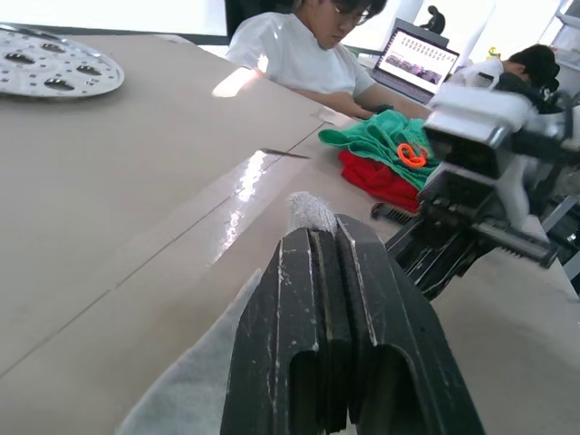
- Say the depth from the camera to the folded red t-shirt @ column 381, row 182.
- Approximately 17.5 inches
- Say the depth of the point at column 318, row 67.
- Approximately 38.4 inches
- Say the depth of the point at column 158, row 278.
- Approximately 9.5 inches
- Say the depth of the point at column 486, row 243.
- Approximately 8.1 inches
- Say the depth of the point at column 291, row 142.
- Approximately 20.2 inches
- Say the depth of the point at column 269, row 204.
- Approximately 14.1 inches
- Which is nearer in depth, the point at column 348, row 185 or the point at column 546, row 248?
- The point at column 546, row 248
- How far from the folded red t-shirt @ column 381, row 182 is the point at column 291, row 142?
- Approximately 5.7 inches
